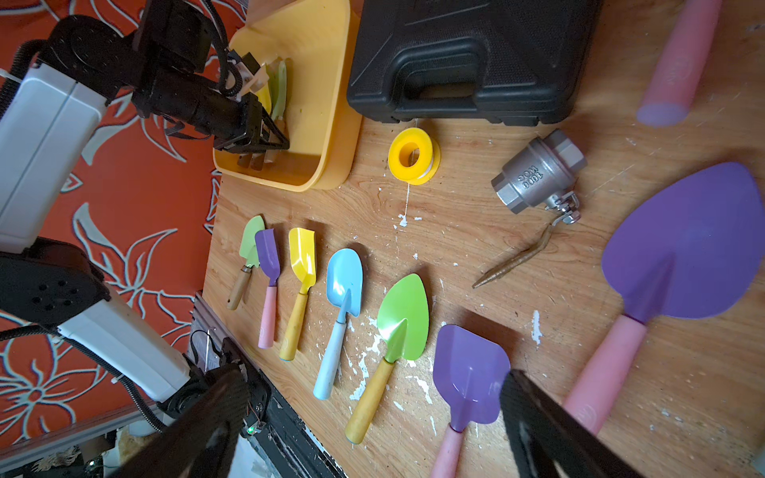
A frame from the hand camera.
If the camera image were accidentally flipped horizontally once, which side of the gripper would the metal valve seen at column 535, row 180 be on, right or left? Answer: left
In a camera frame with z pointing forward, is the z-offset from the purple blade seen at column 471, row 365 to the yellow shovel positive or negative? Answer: positive
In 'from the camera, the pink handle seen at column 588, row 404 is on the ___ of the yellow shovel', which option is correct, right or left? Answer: right
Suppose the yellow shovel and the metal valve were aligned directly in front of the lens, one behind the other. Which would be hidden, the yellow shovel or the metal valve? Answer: the yellow shovel
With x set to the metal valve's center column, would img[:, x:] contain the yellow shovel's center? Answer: no
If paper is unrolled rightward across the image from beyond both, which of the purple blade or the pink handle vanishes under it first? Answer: the purple blade
